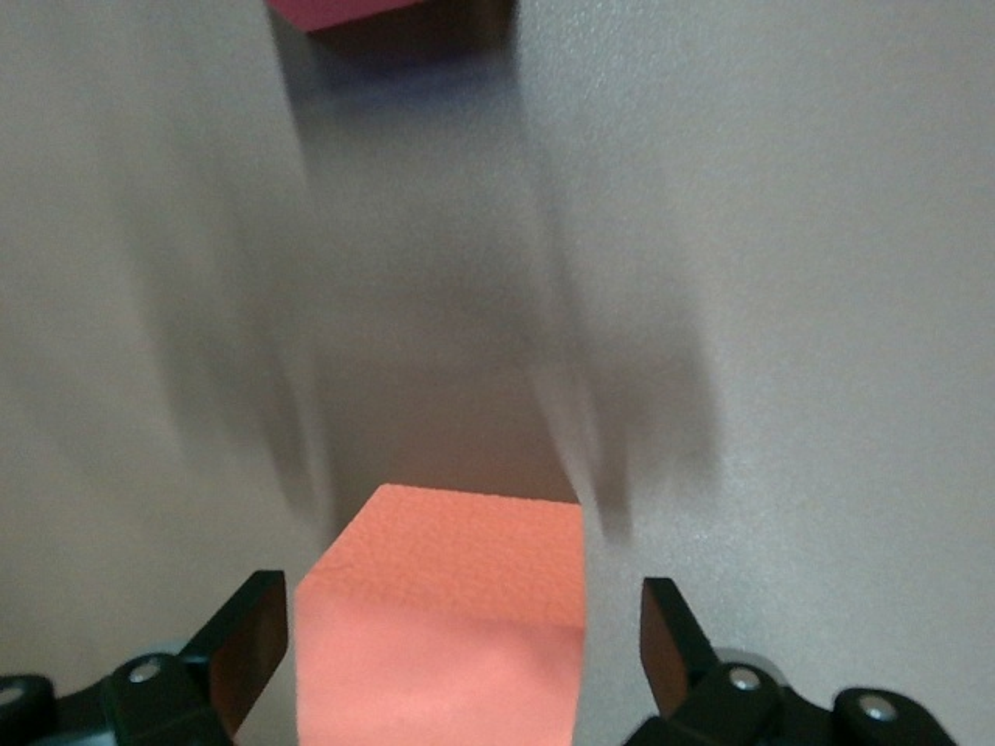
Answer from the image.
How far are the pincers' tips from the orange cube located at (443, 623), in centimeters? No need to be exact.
~5 centimeters.

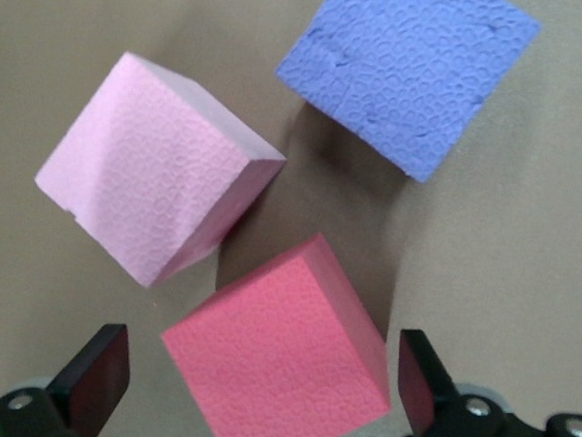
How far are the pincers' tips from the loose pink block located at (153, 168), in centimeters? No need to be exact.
~8 centimeters.

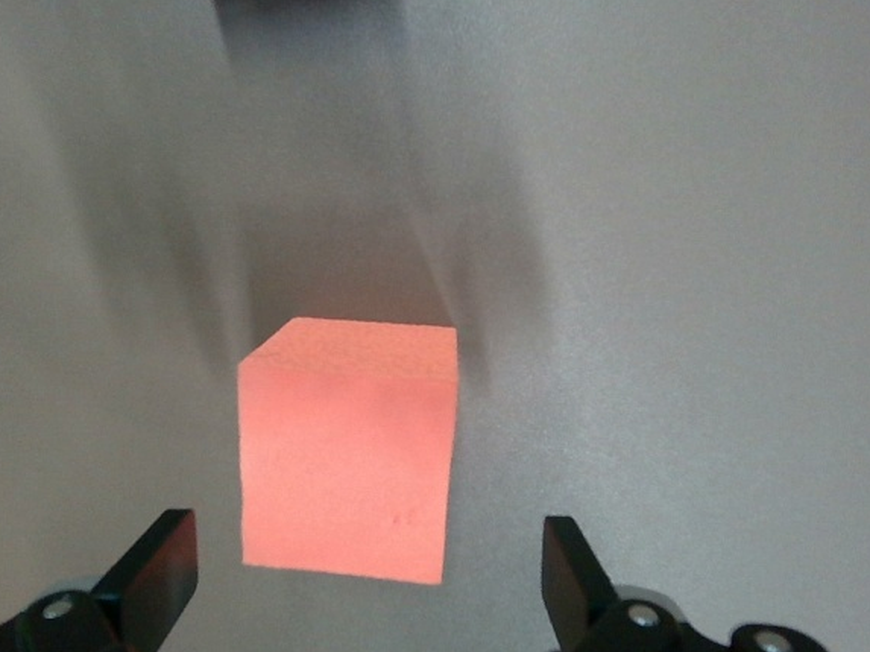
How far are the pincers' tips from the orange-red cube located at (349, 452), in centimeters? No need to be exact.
~3 centimeters.

